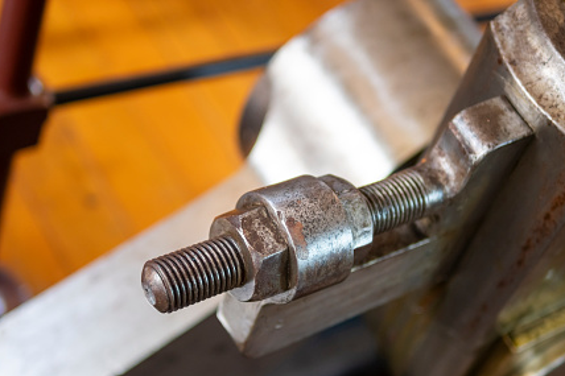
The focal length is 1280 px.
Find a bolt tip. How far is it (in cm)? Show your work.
Position in the image: (155, 288)
Edges: (145, 264), (164, 312)
Size in pixels = sqrt((164 - 145)**2 + (312 - 264)**2) = 52 px
Physical size ~ 2.0 cm
Depth = focal length * physical size / size in pixels = 1280 * 2.0 / 52 = 49.2 cm
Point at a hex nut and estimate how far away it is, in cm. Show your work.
Position in the image: (256, 252)
Edges: (239, 210), (272, 296)
Size in pixels = sqrt((272 - 239)**2 + (296 - 210)**2) = 92 px
Physical size ~ 3.5 cm
Depth = focal length * physical size / size in pixels = 1280 * 3.5 / 92 = 48.7 cm
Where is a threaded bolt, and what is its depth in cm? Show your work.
Position in the image: (227, 257)
Edges: (145, 292), (433, 189)
Size in pixels = sqrt((433 - 145)**2 + (292 - 189)**2) = 306 px
Physical size ~ 11.8 cm
Depth = focal length * physical size / size in pixels = 1280 * 11.8 / 306 = 49.4 cm
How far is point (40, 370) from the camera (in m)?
0.603
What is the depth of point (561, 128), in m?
0.498
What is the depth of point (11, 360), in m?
0.603
